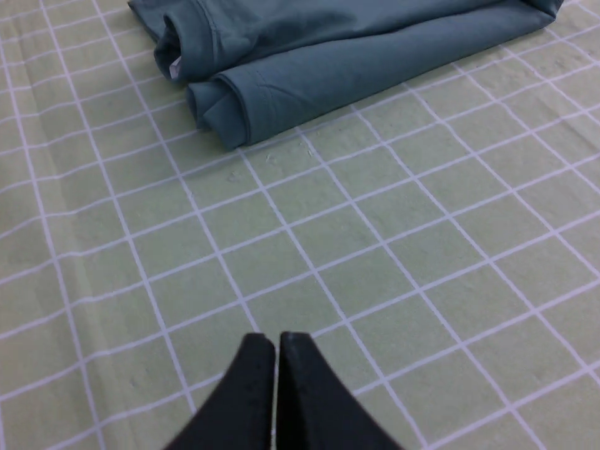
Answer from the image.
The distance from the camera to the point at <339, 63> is 0.428 m.
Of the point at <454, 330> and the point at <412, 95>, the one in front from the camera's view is the point at <454, 330>.
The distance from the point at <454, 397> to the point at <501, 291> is 0.076 m.
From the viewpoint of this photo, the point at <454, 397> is 0.296 m away.
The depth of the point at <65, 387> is 0.303 m.
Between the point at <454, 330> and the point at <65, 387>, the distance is 0.218 m.
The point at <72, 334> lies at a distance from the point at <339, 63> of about 0.267 m.
